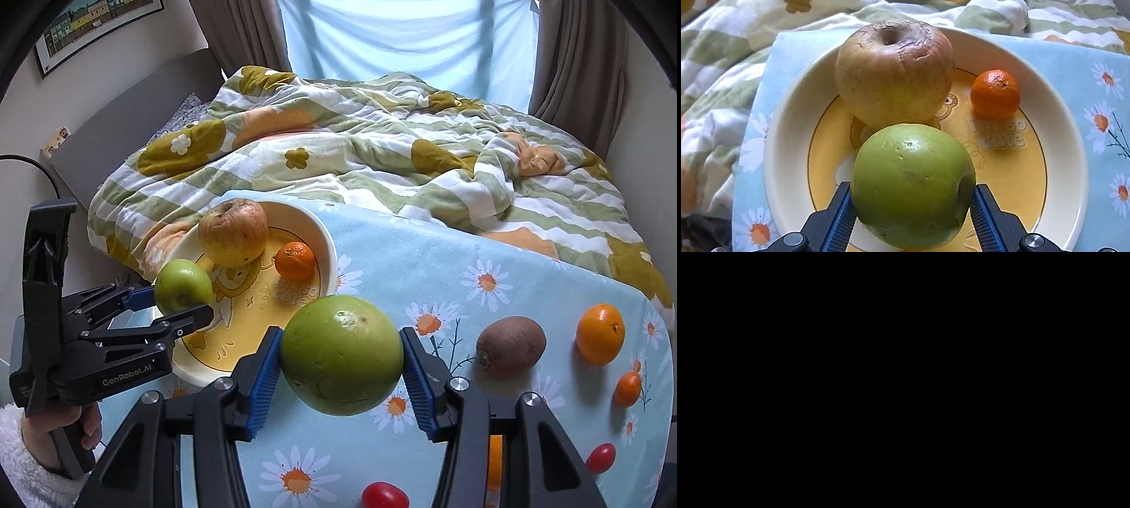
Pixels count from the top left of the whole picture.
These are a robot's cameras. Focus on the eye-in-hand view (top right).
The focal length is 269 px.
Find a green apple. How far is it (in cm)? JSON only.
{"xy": [912, 184], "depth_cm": 8.9}
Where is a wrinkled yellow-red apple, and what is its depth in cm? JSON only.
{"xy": [895, 71], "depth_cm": 13.1}
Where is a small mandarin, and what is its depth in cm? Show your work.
Position in the image: (995, 95)
Endpoints: (995, 69), (995, 120)
Apparent size = 120 - 69 = 51 px
True size ≈ 3.6 cm
Depth = focal length · true size / apparent size = 269 · 3.6 / 51 = 19.0 cm
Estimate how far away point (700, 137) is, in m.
0.34
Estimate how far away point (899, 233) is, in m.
0.09
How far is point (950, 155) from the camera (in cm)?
9.9
